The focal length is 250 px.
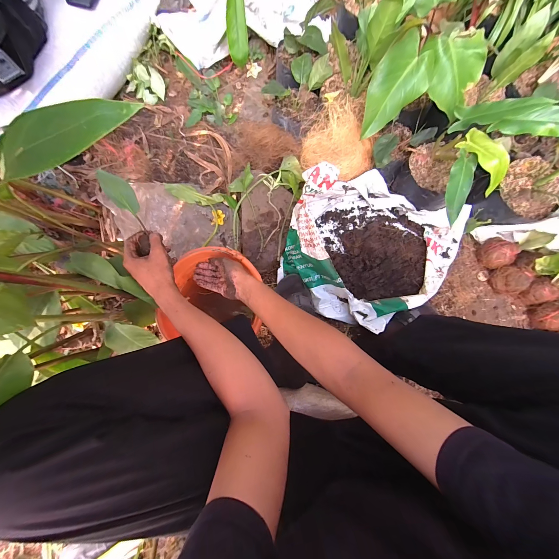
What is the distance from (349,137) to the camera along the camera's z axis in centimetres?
62.3

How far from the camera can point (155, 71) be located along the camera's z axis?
30.68 inches

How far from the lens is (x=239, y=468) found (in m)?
0.27

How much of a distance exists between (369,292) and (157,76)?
0.93 m

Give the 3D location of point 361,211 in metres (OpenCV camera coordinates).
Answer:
(0.242, -0.201, 0.726)

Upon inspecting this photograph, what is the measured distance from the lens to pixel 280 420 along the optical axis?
0.34 m

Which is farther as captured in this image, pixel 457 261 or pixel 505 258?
pixel 457 261

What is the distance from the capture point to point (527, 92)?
635mm

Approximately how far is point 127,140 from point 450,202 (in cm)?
90.1

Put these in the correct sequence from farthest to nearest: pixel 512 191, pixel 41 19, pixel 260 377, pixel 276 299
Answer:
pixel 41 19 > pixel 512 191 > pixel 276 299 > pixel 260 377

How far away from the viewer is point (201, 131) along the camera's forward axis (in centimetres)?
77.2

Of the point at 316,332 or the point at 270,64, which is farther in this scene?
the point at 270,64

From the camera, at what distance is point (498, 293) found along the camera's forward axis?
638 mm

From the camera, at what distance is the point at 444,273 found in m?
0.63

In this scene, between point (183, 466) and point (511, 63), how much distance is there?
3.035 feet

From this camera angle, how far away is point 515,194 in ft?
1.94

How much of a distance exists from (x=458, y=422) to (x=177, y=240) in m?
0.71

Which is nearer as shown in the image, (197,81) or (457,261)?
(457,261)

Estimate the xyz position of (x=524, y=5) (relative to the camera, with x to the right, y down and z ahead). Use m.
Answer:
(0.597, -0.667, 0.600)

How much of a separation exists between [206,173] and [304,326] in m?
0.61

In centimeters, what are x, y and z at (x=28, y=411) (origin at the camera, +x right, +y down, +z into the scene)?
(-24.4, 12.9, 24.0)

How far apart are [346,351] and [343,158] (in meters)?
0.53

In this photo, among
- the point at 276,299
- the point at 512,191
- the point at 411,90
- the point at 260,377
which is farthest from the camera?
the point at 512,191
